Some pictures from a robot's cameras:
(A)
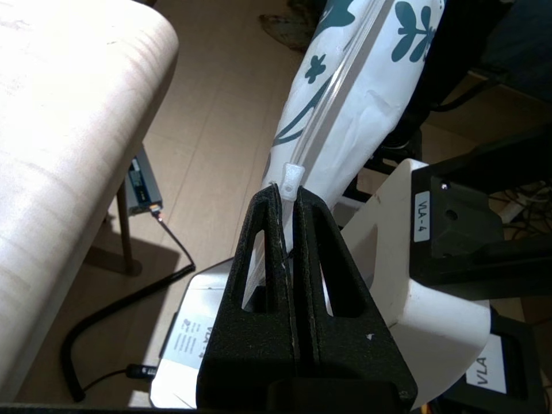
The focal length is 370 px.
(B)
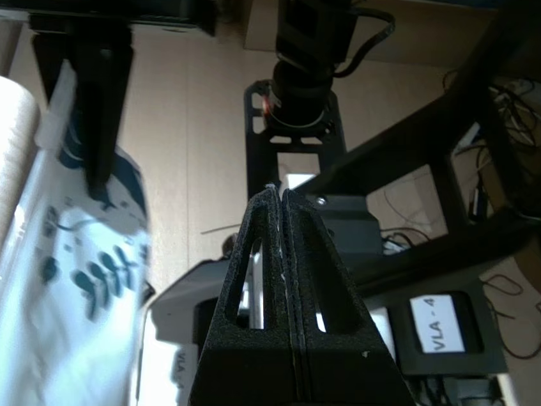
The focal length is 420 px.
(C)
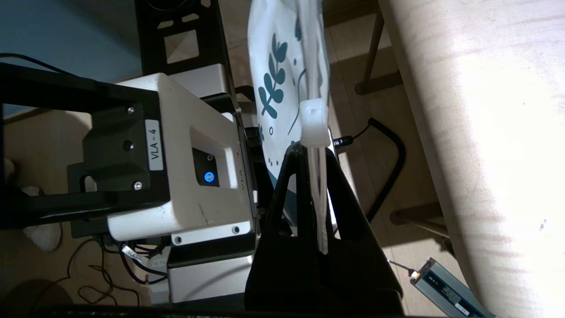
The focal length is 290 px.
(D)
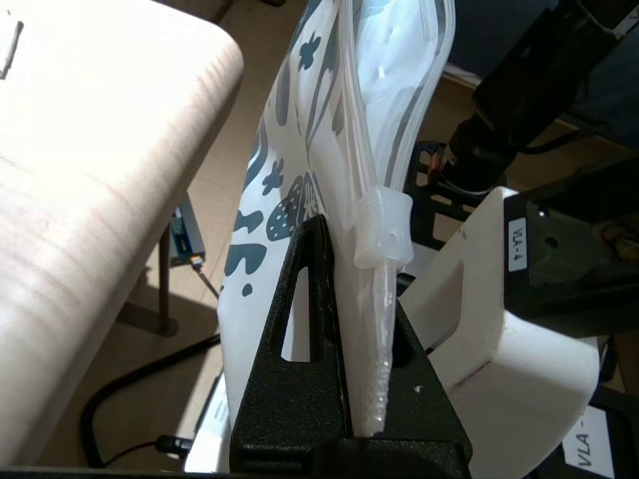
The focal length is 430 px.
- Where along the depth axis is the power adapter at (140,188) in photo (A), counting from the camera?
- 99.6 centimeters
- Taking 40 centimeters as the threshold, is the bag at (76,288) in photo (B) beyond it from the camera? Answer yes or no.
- no
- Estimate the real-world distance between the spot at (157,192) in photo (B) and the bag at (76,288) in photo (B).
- 96.2 centimeters
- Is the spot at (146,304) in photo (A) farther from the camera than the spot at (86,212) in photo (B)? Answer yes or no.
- yes
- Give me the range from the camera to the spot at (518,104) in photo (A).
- 136.4 centimeters
